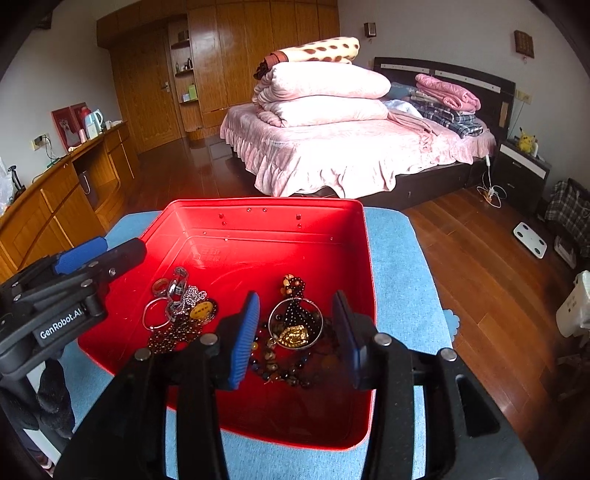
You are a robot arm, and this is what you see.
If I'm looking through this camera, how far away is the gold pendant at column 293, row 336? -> 0.178m
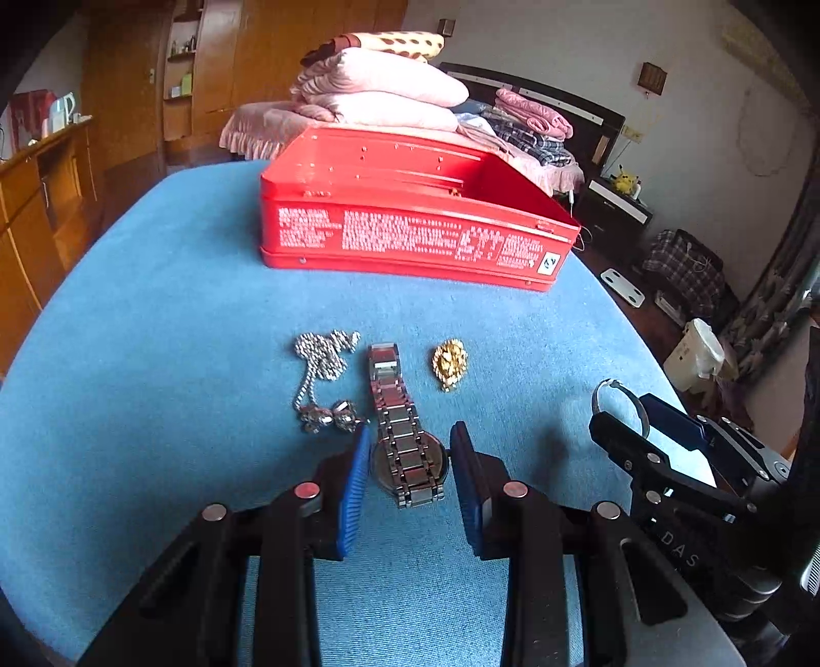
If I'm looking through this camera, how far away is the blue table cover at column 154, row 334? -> 0.146m
